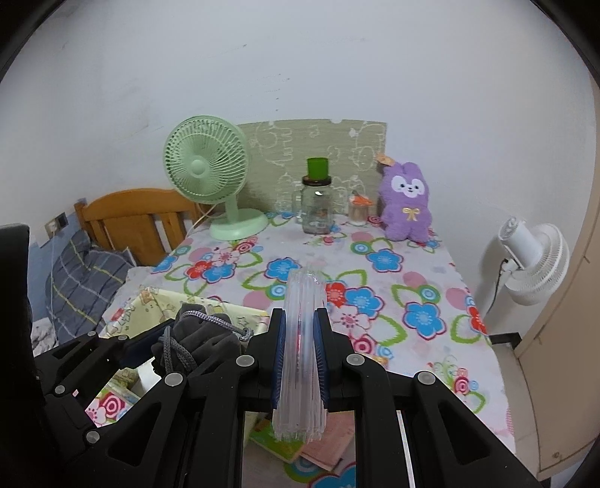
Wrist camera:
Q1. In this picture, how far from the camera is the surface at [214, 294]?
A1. 17 in

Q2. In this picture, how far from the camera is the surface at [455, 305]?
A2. 14 in

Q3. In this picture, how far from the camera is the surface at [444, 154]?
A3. 21 in

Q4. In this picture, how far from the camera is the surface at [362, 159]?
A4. 23 in

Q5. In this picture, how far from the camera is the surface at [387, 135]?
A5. 21 in

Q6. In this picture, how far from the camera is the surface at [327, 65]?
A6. 18 in

